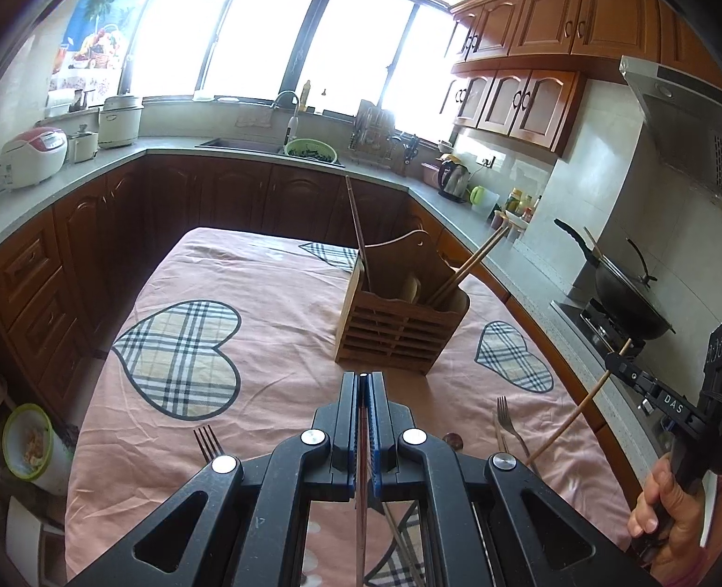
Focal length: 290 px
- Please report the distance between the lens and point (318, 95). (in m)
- Along the camera's viewing axis, point (318, 95) is 1.555 m out.
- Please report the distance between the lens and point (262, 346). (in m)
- Along the camera's viewing axis, point (262, 346) is 0.361 m out.
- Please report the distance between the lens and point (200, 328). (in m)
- Along the camera's viewing axis, point (200, 328) is 0.351 m out.
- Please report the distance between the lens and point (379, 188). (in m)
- Along the camera's viewing axis, point (379, 188) is 1.431 m out.
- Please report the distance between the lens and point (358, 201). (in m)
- Along the camera's viewing axis, point (358, 201) is 1.451 m out.
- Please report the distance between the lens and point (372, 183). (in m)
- Along the camera's viewing axis, point (372, 183) is 1.408 m out.
